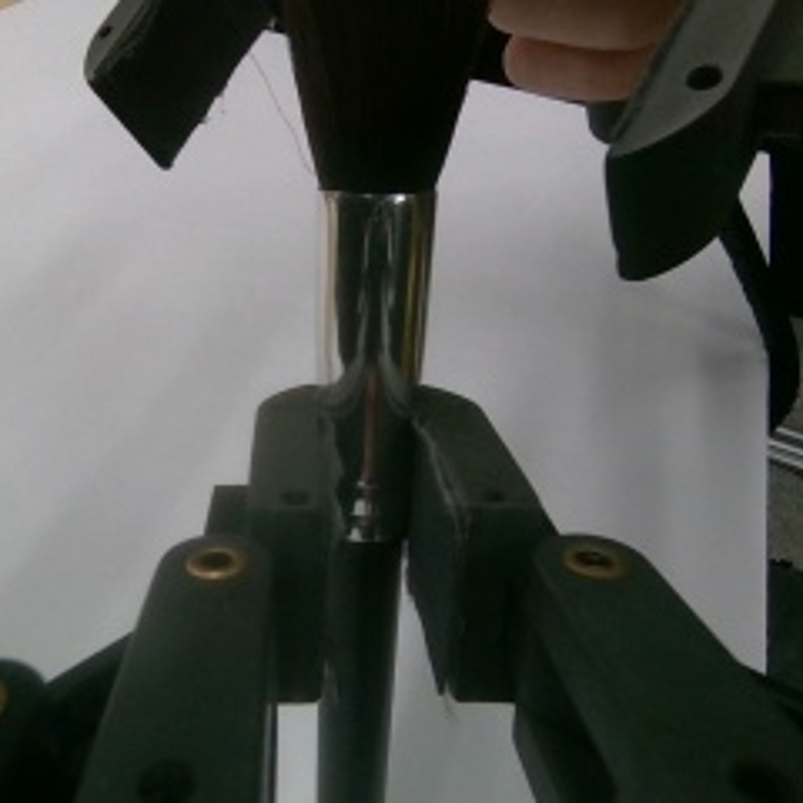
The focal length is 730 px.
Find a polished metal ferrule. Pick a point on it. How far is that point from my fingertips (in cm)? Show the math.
Where the fingertips would meet: pixel (356, 449), depth ≈ 11.4 cm
Polished metal ferrule: pixel (379, 225), depth ≈ 8.0 cm
Ahead = object depth − fingertip depth = 8.0 − 11.4 = -3.4 cm
Right of the fingertips ≈ 0.0 cm
Down from the fingertips ≈ -2.7 cm
Straight-line distance = √(ahead² + right² + down²) = √((-3.4)² + 0.0² + (-2.7)²) = 4.3 cm
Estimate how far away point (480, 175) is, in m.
0.384
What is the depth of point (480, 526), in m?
0.072
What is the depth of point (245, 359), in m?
0.269
